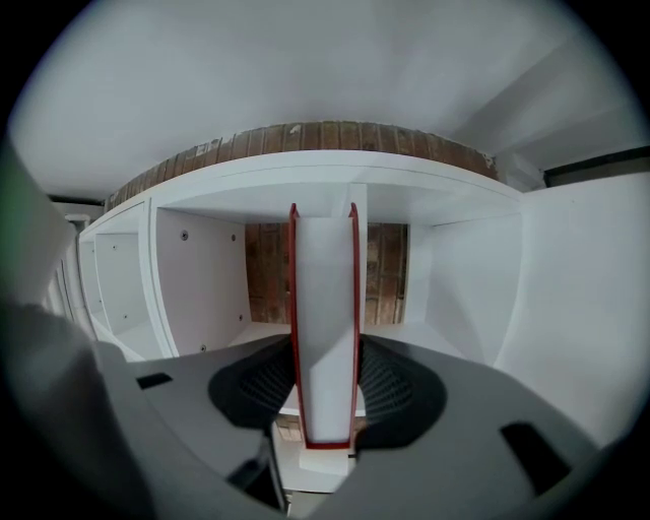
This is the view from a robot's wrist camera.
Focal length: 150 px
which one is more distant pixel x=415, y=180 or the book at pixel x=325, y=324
pixel x=415, y=180

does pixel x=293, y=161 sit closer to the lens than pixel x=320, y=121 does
yep

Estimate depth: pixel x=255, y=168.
approximately 11.5cm

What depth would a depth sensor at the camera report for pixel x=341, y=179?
approximately 11.6cm

